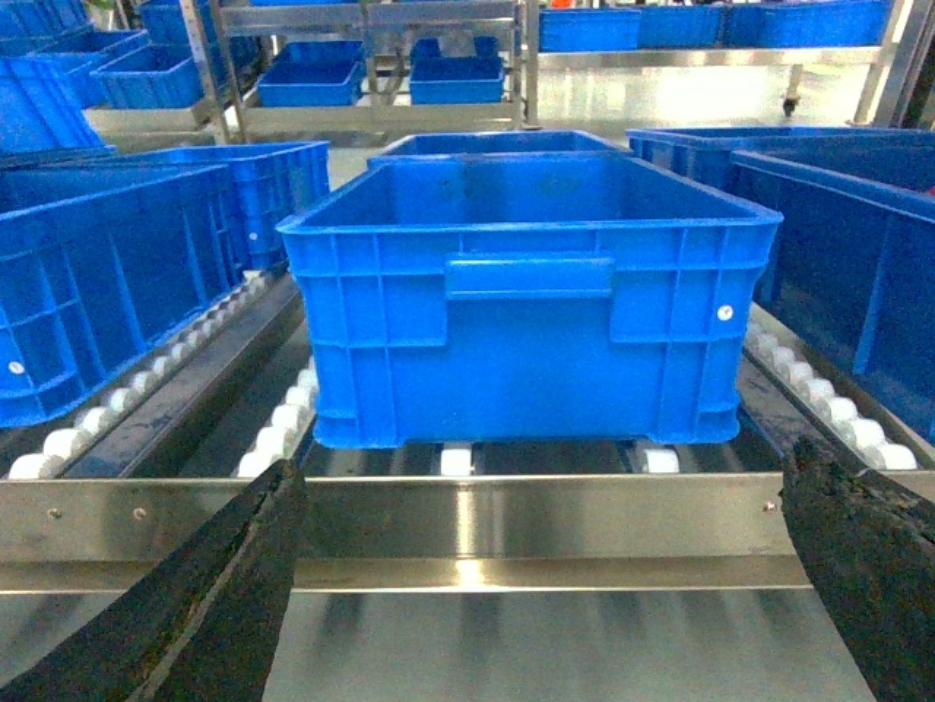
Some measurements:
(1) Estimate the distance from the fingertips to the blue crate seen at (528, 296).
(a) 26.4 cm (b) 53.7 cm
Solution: a
